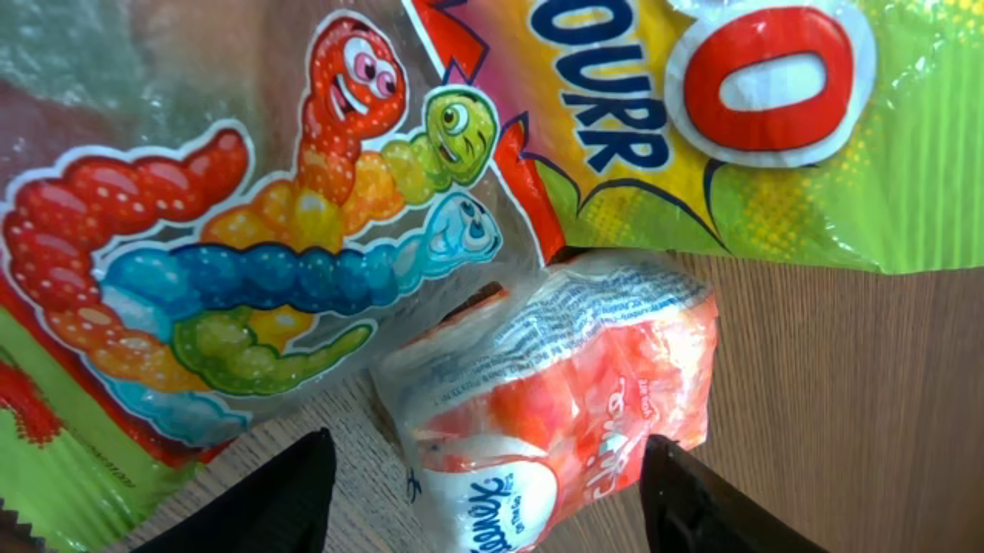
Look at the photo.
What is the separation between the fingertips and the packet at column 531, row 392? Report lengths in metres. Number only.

0.018

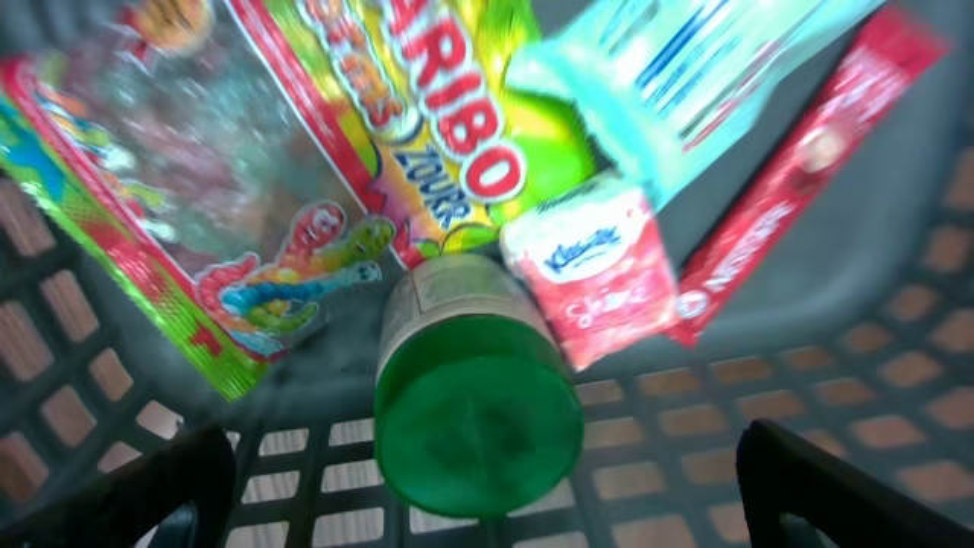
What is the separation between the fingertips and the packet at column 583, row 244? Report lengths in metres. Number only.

0.117

